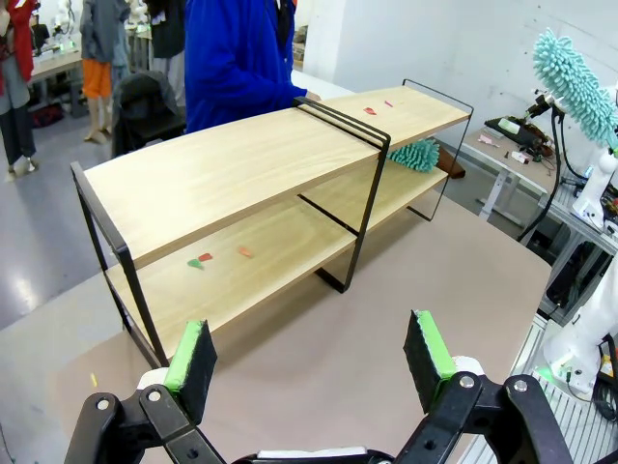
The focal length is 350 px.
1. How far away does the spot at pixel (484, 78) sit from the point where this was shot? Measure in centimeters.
~288.1 cm.
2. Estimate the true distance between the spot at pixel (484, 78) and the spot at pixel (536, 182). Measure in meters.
~1.905 m.
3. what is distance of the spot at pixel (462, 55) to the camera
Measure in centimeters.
~289.8 cm.
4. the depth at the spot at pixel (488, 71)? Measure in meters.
~2.817 m.
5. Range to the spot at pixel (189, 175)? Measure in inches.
~16.0 in.
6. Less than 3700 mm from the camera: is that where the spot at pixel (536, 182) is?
Yes.
